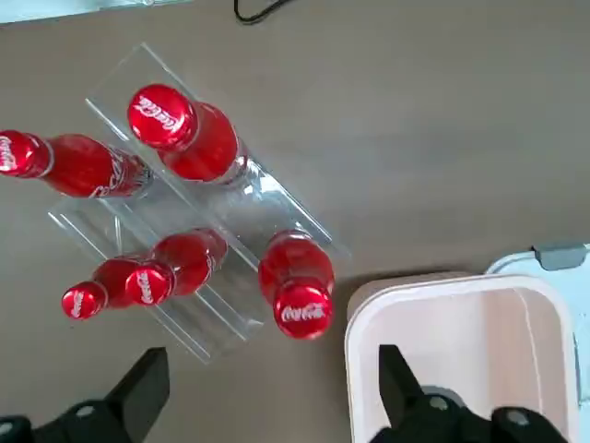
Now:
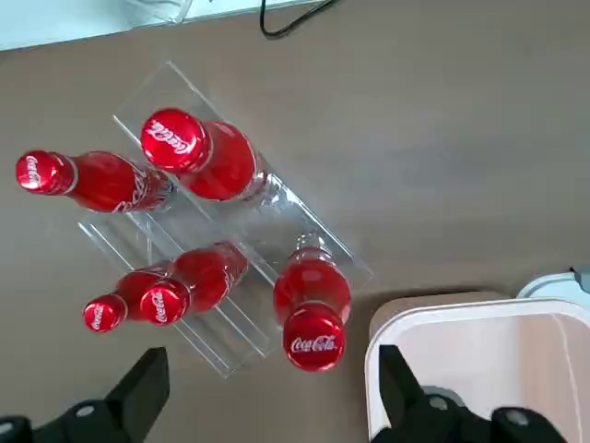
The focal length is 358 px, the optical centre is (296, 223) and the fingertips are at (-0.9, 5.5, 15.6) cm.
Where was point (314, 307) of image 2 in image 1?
[301, 280]
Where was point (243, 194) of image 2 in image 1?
[226, 176]
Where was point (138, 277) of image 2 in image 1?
[118, 263]
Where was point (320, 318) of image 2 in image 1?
[308, 289]
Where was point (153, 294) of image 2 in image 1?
[138, 276]
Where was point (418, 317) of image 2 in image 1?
[395, 295]
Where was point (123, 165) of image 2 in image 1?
[100, 149]
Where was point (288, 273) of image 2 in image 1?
[271, 252]
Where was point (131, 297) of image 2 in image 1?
[111, 284]
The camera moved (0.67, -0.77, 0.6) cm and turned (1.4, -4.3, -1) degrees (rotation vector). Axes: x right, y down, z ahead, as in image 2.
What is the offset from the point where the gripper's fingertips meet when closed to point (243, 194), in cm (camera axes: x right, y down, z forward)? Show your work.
Match in image 1: (226, 176)
Lens distortion: small
With the camera's turn undone = (226, 176) rotated by (-1.4, 4.3, 1) degrees = (254, 184)
Parallax in x = 254 - 243 = 11 px
Pixels from centre = 254 - 296 = -42 px
Depth = (focal length * move right - pixels from centre * move ahead) / parallax = (358 * 0.67 - (-42) * 0.6) / 11 = (239.86 - (-25.2)) / 11 = 265.06 / 11 = 24.1 cm
Right of the camera = (x - centre x) * depth / focal length = (243 - 296) * 24.1 / 358 = -3.6 cm
Down from the camera = (y - centre y) * depth / focal length = (194 - 223) * 24.1 / 358 = -2.0 cm
From the fingertips = (right, down, depth) - fingertips = (-3.6, -2.0, 24.1) - (-0.9, 5.5, 15.6) = (-2.7, -7.5, 8.5) cm
Between the fingers? no
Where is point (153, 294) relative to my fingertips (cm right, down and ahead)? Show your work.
Match in image 1: (138, 276)
Lens distortion: small
With the camera's turn undone = (138, 276) rotated by (-1.4, 4.3, 1) degrees = (168, 281)
Parallax in x = 168 - 153 = 15 px
Pixels from centre = 168 - 296 = -128 px
Depth = (focal length * move right - pixels from centre * move ahead) / parallax = (358 * 0.67 - (-128) * 0.6) / 15 = (239.86 - (-76.8)) / 15 = 316.66 / 15 = 21.1 cm
Right of the camera = (x - centre x) * depth / focal length = (153 - 296) * 21.1 / 358 = -8.4 cm
Down from the camera = (y - centre y) * depth / focal length = (294 - 223) * 21.1 / 358 = 4.2 cm
From the fingertips = (right, down, depth) - fingertips = (-8.4, 4.2, 21.1) - (-0.9, 5.5, 15.6) = (-7.5, -1.3, 5.5) cm
Between the fingers? no
